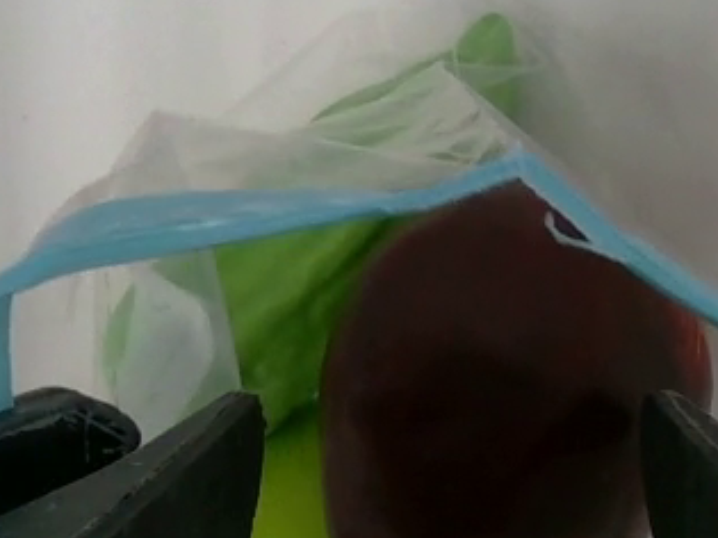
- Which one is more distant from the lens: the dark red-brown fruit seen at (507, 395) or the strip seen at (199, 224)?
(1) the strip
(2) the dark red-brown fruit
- (2)
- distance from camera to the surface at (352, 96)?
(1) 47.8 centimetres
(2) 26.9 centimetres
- (2)
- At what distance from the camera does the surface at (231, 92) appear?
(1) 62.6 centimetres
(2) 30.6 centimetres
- (2)
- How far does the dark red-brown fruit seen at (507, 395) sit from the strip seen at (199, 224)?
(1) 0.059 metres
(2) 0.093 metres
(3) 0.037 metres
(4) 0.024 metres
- (1)
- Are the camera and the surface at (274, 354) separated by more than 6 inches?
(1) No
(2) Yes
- (2)
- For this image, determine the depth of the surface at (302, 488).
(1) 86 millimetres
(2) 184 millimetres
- (2)
